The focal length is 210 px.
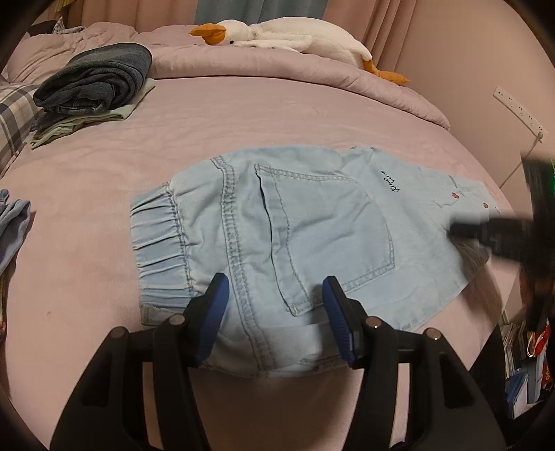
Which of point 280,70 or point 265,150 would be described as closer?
point 265,150

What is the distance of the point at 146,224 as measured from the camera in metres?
0.119

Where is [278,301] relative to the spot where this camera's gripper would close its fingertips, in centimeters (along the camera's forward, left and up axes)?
(-1.0, 0.0, -0.8)

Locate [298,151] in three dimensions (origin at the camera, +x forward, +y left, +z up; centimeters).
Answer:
(18.5, -1.9, 6.9)

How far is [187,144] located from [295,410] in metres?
0.263

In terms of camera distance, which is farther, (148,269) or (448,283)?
(448,283)

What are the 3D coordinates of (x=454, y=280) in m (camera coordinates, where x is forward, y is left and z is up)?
(0.164, -0.186, -0.056)

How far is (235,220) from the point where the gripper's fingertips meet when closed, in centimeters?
4.8

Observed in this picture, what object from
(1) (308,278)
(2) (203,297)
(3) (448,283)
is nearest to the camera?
(2) (203,297)

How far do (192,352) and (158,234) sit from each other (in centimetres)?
8.2

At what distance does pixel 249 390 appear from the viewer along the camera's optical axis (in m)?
0.093

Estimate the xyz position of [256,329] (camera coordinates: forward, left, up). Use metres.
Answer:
(0.107, 0.012, -0.056)

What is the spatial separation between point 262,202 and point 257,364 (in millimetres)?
102

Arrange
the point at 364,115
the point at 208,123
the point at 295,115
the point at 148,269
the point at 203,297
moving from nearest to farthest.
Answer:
1. the point at 203,297
2. the point at 148,269
3. the point at 208,123
4. the point at 295,115
5. the point at 364,115

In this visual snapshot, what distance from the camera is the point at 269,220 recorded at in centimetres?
14.0

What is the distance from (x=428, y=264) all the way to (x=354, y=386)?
134mm

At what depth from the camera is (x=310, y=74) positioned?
0.467 metres

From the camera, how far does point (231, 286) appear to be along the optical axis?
0.118 metres

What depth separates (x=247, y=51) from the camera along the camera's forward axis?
40.3cm

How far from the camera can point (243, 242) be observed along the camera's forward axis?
0.130 metres

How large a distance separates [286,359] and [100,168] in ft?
0.820

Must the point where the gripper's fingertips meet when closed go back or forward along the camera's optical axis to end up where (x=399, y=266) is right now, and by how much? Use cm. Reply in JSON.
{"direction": "forward", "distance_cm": 2.6}

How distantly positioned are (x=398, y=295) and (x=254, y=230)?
12.0 cm

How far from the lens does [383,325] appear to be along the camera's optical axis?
0.070m

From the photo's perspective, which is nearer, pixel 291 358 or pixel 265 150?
pixel 291 358

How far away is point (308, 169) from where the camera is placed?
0.580 ft

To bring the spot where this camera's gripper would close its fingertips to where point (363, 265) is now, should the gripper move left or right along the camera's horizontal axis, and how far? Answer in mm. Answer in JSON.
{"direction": "right", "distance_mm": 62}
